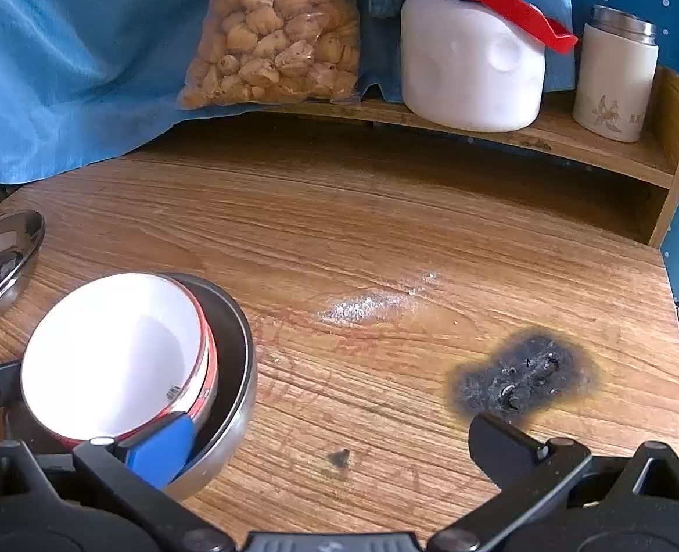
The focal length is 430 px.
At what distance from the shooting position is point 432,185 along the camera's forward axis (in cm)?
36.8

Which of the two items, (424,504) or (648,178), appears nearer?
(424,504)

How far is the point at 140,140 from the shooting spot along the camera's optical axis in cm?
44.8

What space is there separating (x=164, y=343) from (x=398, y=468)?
0.381ft

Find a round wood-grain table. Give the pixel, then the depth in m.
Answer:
(383, 234), 0.313 m

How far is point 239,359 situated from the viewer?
0.169 m

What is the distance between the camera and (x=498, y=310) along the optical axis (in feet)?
0.819

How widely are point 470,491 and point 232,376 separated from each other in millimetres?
114

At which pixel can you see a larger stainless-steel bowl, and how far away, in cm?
[233,373], 16.4 cm

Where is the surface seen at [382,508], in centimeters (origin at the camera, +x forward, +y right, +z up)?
(16.4, 1.9, -9.9)

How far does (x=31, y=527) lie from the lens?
45 millimetres

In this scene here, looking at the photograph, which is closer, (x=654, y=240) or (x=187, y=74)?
(x=654, y=240)

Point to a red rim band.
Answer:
(117, 356)

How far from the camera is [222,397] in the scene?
157mm

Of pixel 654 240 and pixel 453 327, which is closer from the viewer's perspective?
pixel 453 327

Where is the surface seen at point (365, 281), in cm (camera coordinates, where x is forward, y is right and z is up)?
(27.6, 1.7, -0.3)

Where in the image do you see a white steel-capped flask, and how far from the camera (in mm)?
[615,77], 261 mm

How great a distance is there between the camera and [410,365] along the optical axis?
0.732ft

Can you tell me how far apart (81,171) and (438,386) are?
1.588 feet

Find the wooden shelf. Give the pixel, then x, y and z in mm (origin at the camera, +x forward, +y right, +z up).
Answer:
(615, 153), at (276, 214, 100)

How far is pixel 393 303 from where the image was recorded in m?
0.259

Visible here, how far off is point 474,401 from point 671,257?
345 mm
